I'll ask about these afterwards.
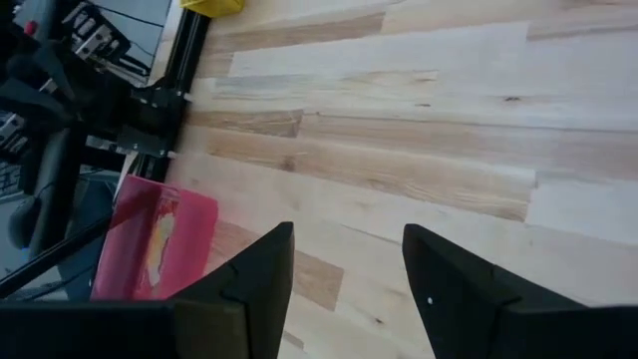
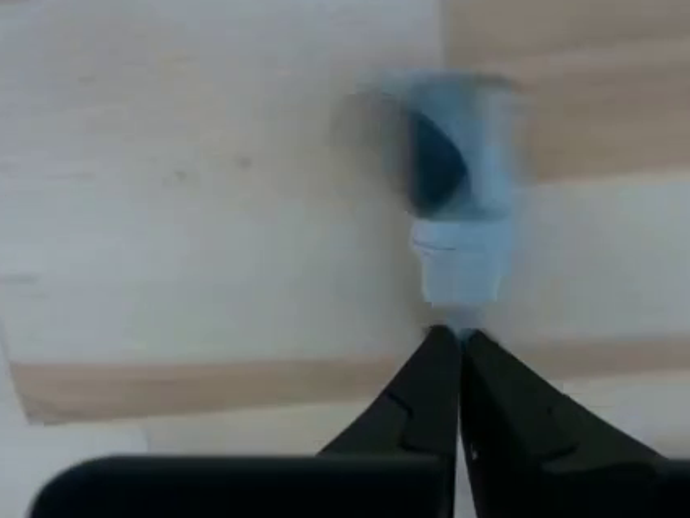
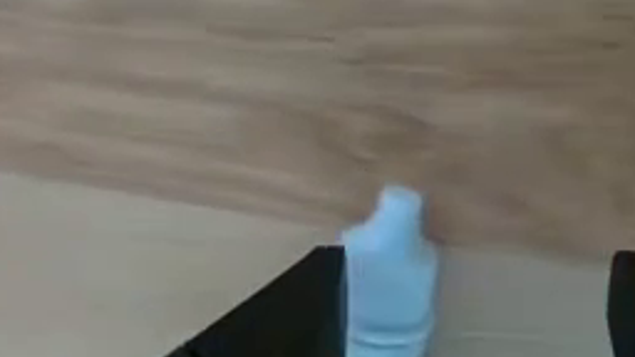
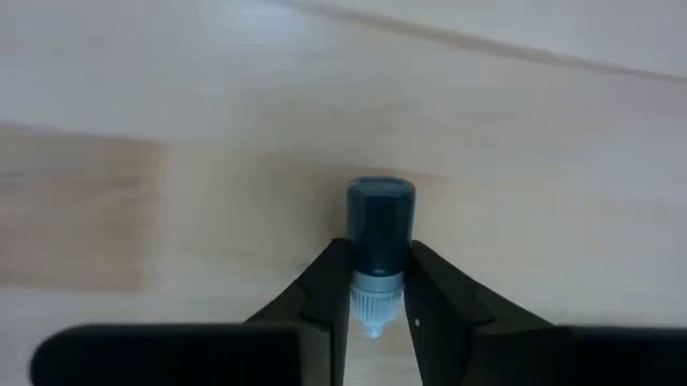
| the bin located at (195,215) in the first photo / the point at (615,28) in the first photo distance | 475 mm |
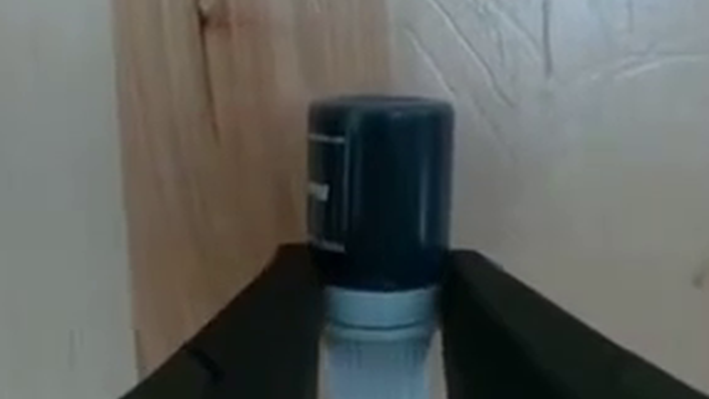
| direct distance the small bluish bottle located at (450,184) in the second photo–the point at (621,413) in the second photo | 64 mm |
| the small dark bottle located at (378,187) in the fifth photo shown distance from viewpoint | 99 mm |
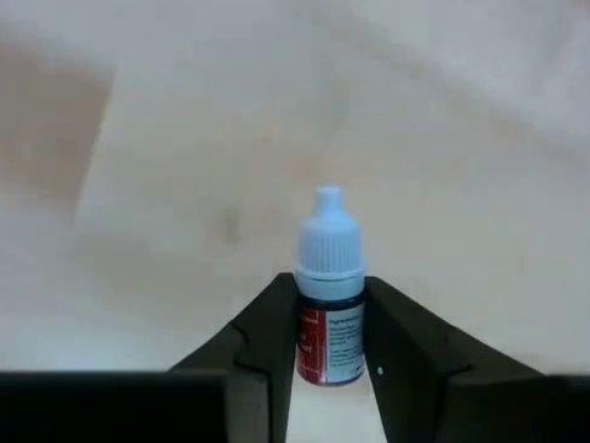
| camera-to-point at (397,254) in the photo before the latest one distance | 101 mm |
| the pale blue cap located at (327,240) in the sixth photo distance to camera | 89 mm |
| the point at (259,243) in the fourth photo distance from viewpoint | 108 mm |
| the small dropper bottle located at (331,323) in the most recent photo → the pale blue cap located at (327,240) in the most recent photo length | 19 mm |
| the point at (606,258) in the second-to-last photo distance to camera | 120 mm |
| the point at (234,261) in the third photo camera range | 140 mm |
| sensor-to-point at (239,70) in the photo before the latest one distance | 113 mm |
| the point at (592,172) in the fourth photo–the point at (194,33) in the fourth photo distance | 136 mm |
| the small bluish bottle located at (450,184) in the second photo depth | 100 mm |
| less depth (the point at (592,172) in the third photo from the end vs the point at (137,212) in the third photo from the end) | The point at (137,212) in the third photo from the end |
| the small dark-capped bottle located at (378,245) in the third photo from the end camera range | 94 mm |
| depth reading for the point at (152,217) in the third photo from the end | 101 mm |
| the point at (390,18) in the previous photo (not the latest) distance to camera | 113 mm |
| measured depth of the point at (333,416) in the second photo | 119 mm |
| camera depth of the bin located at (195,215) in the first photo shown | 449 mm |
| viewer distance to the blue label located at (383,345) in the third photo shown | 119 mm |
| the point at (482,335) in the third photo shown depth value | 129 mm |
